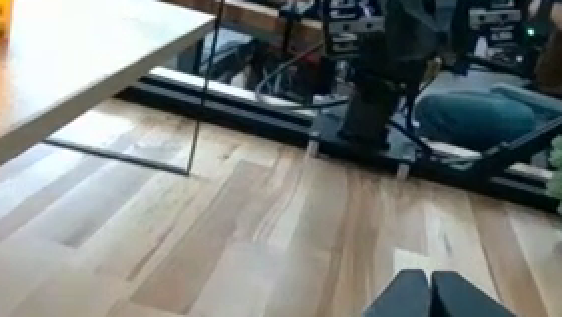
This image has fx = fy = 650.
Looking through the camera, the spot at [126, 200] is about 0.554m away.
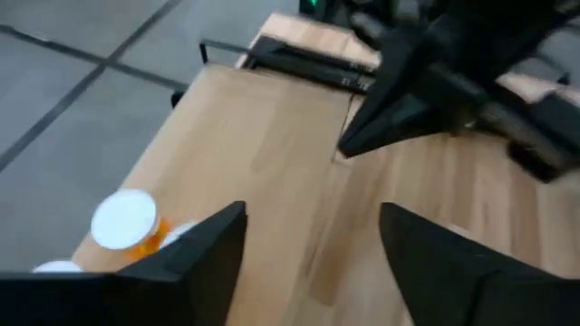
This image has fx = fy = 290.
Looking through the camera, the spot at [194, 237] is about 0.074m away.
